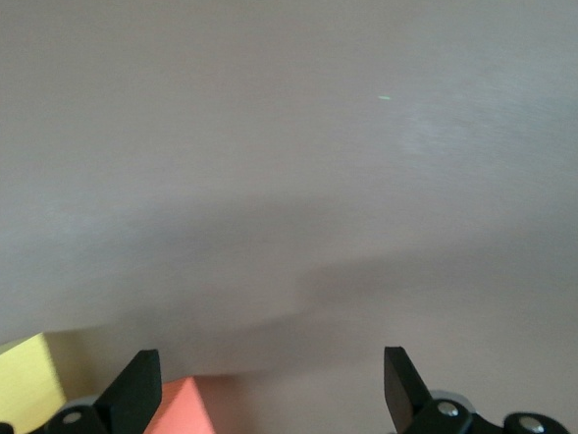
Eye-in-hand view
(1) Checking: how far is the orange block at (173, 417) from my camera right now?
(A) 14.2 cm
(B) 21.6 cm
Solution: B
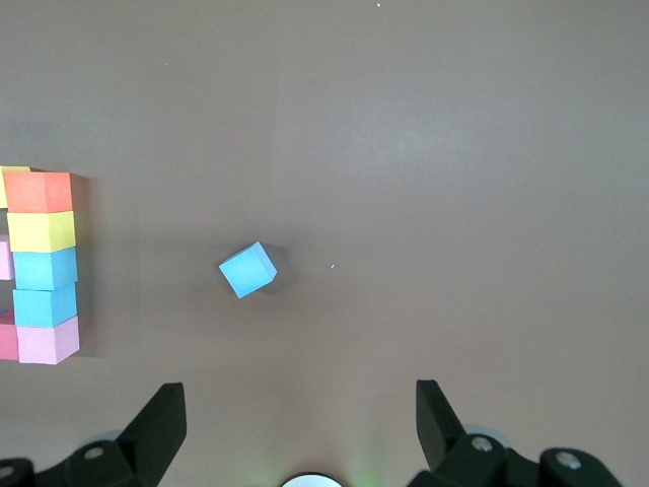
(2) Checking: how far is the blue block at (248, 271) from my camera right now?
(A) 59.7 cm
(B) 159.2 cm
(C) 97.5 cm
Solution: A
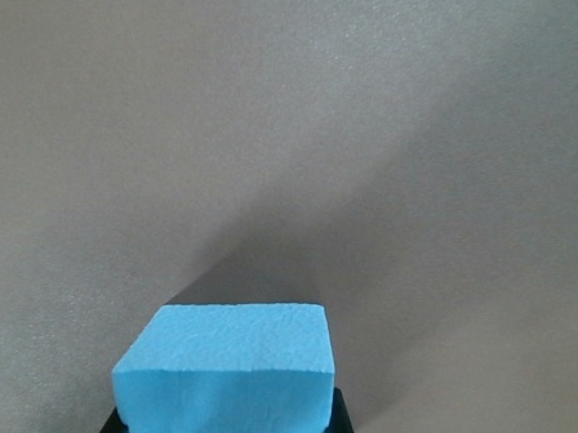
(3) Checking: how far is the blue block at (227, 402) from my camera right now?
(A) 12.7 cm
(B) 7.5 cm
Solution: A
